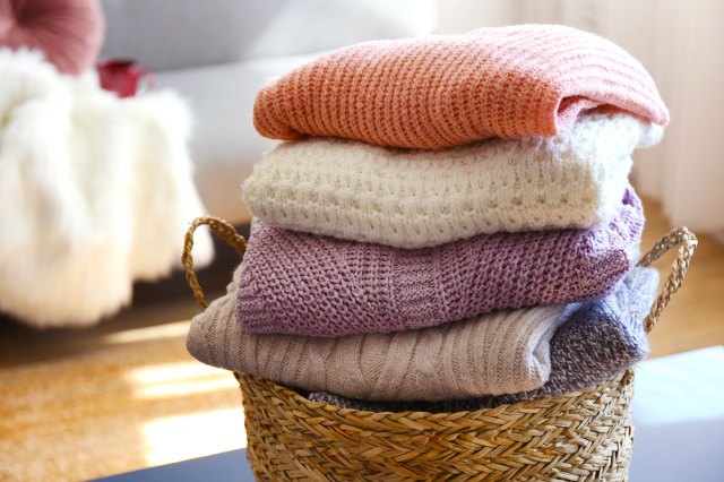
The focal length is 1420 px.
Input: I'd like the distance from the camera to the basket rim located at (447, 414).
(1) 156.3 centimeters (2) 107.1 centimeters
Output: 2
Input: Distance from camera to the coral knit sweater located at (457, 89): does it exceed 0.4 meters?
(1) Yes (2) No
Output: 1
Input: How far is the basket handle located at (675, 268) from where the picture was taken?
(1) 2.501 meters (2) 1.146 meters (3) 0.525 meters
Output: 2
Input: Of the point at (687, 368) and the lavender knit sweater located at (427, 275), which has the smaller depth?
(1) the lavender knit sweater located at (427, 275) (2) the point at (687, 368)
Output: 1
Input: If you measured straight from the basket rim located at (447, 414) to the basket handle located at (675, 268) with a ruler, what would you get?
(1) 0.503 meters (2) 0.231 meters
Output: 2
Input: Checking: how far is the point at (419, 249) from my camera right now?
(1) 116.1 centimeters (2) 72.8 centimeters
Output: 1
